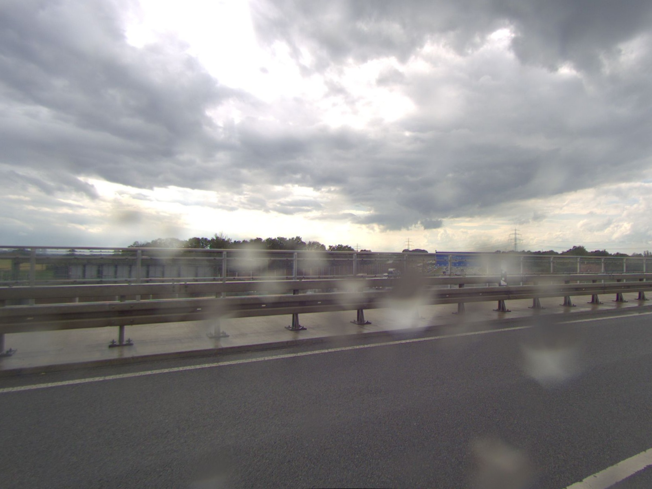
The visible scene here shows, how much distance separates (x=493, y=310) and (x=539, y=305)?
6.02ft

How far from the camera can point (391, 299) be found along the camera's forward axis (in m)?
7.59

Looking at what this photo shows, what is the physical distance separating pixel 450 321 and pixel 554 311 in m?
3.35

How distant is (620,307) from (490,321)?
4961 mm

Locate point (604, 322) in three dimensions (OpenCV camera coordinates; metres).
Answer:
(5.75, 1.55, 7.92)

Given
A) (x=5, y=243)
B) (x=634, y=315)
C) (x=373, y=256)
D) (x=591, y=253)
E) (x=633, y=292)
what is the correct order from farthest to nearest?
(x=591, y=253), (x=633, y=292), (x=373, y=256), (x=634, y=315), (x=5, y=243)

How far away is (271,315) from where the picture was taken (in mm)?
7972

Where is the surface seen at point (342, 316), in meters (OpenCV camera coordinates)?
(0.36, 1.40, 8.16)

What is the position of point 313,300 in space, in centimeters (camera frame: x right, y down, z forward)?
(-20, 93, 696)

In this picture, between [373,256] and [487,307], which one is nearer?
[487,307]

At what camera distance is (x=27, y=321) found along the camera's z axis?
522 centimetres

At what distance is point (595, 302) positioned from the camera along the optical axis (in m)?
10.6

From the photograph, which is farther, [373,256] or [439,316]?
[373,256]

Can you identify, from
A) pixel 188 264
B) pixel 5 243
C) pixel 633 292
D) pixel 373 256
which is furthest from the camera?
pixel 188 264

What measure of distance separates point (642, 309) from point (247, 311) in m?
9.96

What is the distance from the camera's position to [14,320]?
5116 millimetres

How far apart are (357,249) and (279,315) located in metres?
4.00

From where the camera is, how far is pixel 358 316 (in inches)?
302

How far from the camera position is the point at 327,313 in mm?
8099

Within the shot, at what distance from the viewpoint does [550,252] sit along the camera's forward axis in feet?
50.5

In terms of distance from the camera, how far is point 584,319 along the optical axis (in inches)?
330

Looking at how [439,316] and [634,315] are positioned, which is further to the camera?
[634,315]

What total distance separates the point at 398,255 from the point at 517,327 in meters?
5.13
